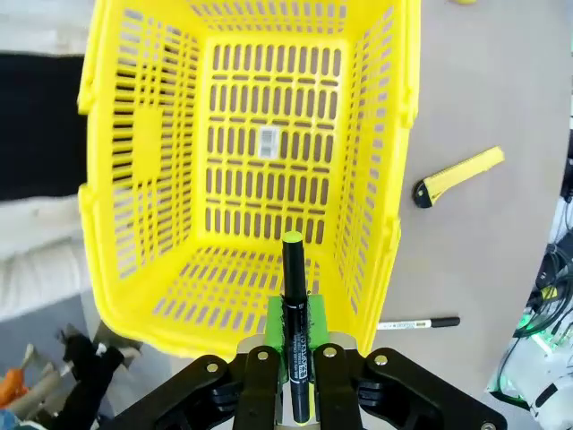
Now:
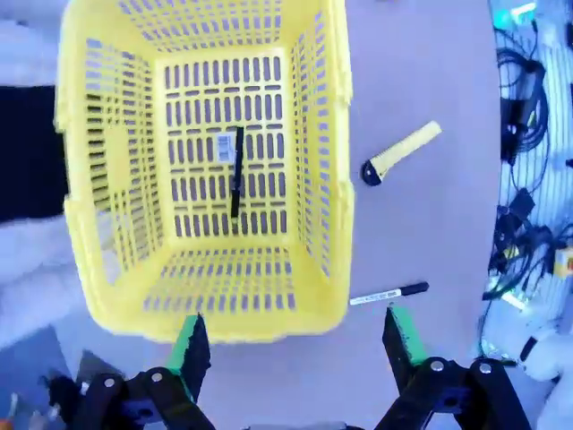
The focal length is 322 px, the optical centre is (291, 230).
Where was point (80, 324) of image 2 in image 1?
hidden
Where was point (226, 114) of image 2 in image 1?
[274, 105]
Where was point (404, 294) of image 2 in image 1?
[433, 326]
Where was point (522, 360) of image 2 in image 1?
[536, 405]
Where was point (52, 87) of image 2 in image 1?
[82, 59]
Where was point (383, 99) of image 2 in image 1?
[449, 114]
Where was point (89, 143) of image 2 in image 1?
[114, 127]
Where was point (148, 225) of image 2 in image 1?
[174, 216]
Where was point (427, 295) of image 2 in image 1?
[456, 330]
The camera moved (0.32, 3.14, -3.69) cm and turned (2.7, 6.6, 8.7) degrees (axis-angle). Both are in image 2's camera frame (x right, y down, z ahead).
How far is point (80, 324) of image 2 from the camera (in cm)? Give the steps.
In image 1: hidden, so can't triangulate
Depth by eye ≈ 137.7 cm
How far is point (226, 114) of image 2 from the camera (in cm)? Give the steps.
In image 1: (274, 105)
Lens distortion: too large to triangulate
Depth by eye ≈ 41.6 cm
